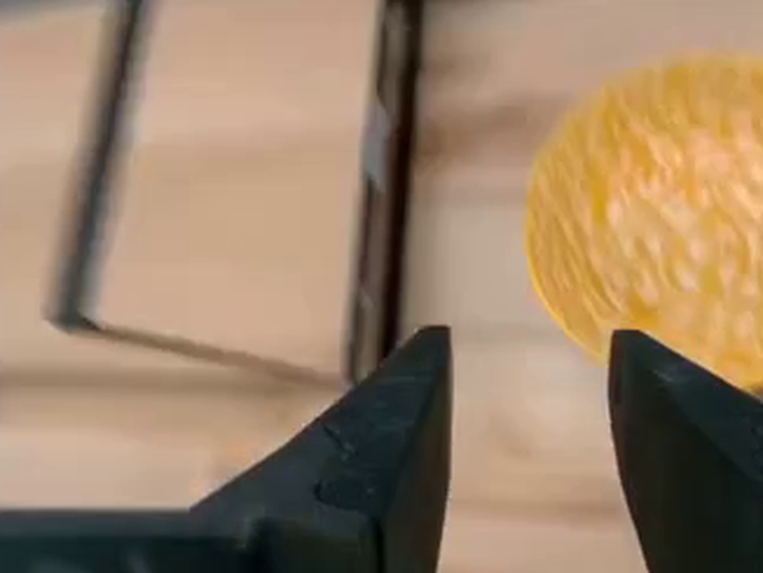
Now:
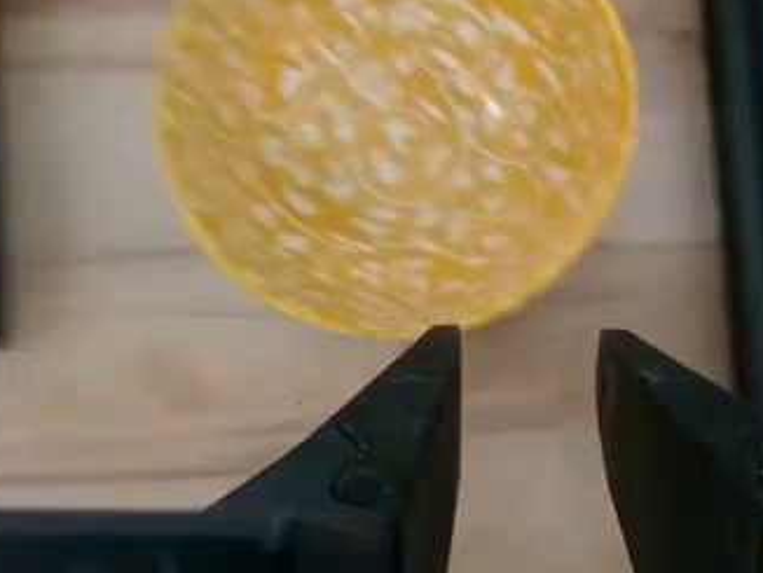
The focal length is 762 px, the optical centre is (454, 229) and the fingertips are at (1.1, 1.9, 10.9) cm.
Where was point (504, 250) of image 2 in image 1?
out of view
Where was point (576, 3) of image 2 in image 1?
out of view
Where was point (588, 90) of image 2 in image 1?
out of view
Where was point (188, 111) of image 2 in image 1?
[547, 224]
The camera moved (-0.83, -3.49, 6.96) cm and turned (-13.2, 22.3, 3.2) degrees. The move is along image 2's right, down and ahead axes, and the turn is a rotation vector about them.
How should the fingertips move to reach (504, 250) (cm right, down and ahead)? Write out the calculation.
Match in image 1: out of view, so can't triangulate
Depth ≈ 19.7 cm
Right of the camera = (x − centre x) × depth ÷ focal length = (504 − 454) × 19.7 ÷ 762 = 1.3 cm
Down from the camera = (y − centre y) × depth ÷ focal length = (250 − 229) × 19.7 ÷ 762 = 0.5 cm
Offset = (right, down, depth) − fingertips = (1.3, 0.5, 19.7) − (1.1, 1.9, 10.9) = (0.2, -1.4, 8.8) cm
If I closed now, would that point be between the fingertips? no
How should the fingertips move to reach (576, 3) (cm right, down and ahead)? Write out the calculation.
Match in image 1: out of view, so can't triangulate
Depth ≈ 19.4 cm
Right of the camera = (x − centre x) × depth ÷ focal length = (576 − 454) × 19.4 ÷ 762 = 3.1 cm
Down from the camera = (y − centre y) × depth ÷ focal length = (3 − 229) × 19.4 ÷ 762 = -5.8 cm
Offset = (right, down, depth) − fingertips = (3.1, -5.8, 19.4) − (1.1, 1.9, 10.9) = (2.0, -7.7, 8.5) cm
If I closed now, would that point be between the fingertips? no
